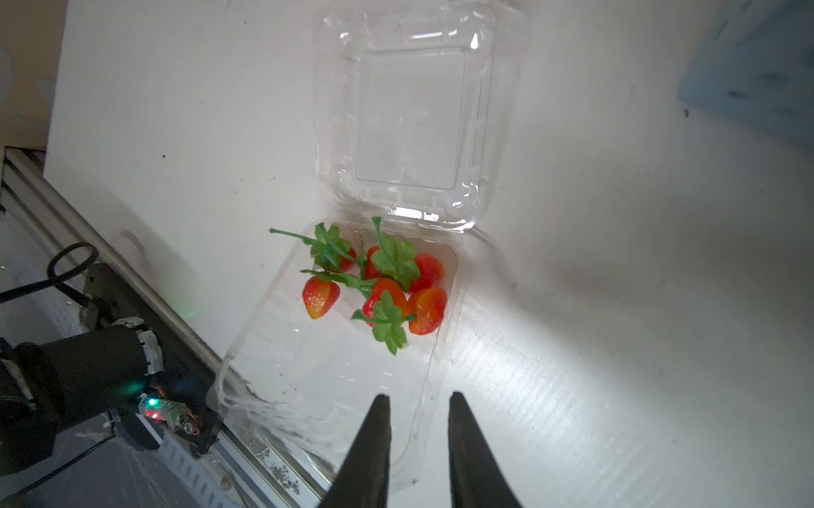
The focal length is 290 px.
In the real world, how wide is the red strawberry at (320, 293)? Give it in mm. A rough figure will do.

18

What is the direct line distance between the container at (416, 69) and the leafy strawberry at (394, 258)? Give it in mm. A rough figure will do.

101

